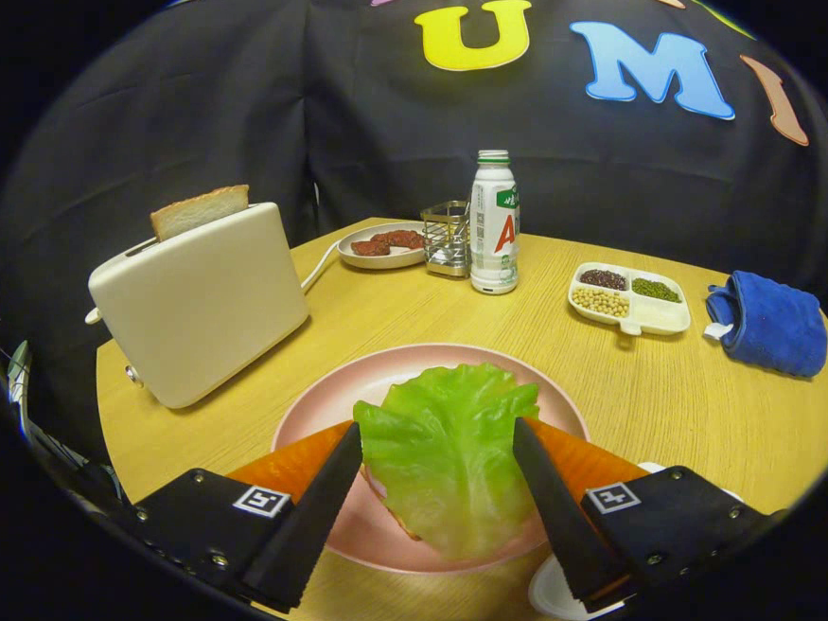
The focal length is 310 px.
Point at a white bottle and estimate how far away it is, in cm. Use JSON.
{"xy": [494, 225], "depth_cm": 34.0}
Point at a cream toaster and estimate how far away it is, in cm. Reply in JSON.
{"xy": [205, 306], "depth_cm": 21.2}
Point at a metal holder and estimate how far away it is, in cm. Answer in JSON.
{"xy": [447, 238], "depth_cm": 42.1}
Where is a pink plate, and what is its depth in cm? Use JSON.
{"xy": [320, 404], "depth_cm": 20.8}
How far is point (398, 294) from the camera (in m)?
0.41
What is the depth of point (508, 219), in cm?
33.5
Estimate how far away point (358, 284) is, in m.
0.44
